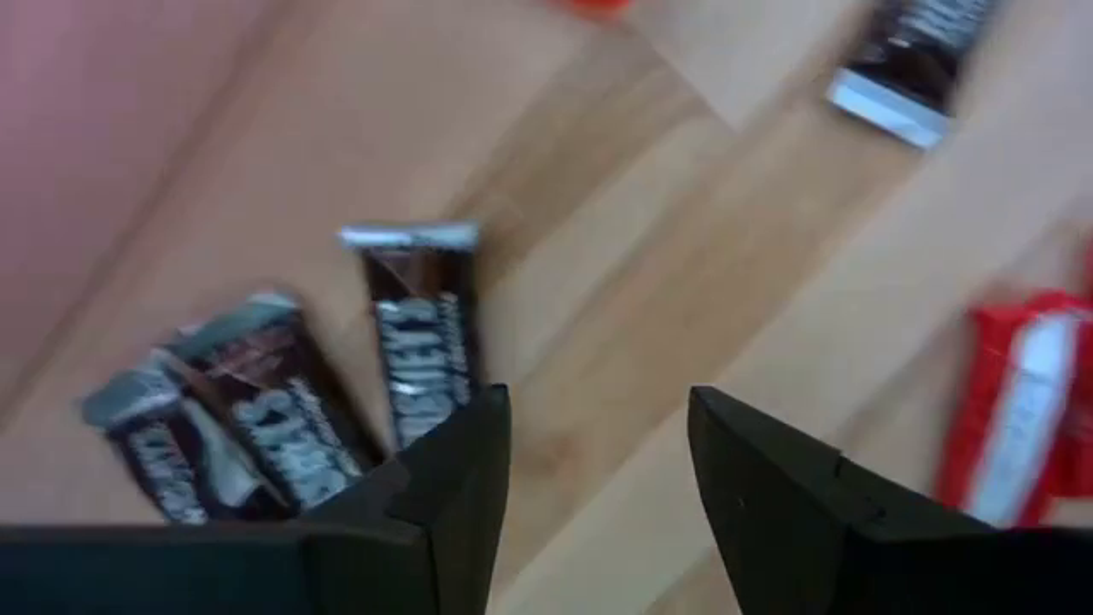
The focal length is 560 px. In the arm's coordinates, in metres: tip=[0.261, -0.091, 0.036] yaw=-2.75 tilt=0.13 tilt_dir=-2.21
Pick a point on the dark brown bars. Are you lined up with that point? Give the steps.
Dark brown bars: at (410, 342)
Where the gripper would land: (570, 338)
Offset right in the picture ≈ -0.042 m
Offset up in the picture ≈ 0.002 m
Picture right, in the arm's axes = (cos(yaw), sin(yaw)) = (cos(-2.75), sin(-2.75)) = (-0.924, -0.382)
Picture up, in the arm's axes = (-sin(yaw), cos(yaw)) = (0.382, -0.924)
Move = offset right * picture right + offset up * picture up = -0.042 * (-0.924, -0.382) + 0.002 * (0.382, -0.924) = (0.040, 0.014) m
New position = tip + move = (0.261, -0.091) + (0.040, 0.014) = (0.301, -0.077) m
Length of the move = sqrt(0.040^2 + 0.014^2) = 0.042 m
Lined up (within 0.02 m)? 0.042 >= 0.02, so no
